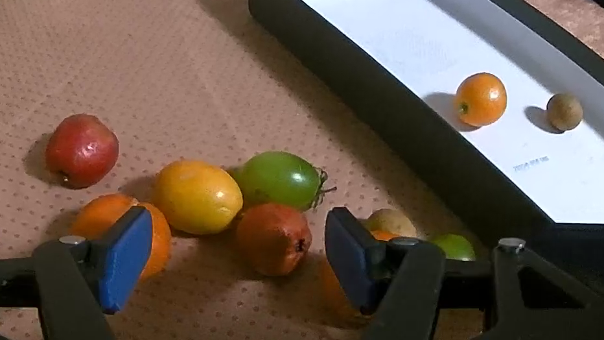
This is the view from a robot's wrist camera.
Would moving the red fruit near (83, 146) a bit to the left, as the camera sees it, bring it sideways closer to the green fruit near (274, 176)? no
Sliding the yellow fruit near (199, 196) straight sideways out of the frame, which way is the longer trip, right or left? right
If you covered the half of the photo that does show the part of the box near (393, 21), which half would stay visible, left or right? left
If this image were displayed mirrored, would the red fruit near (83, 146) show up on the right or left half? right
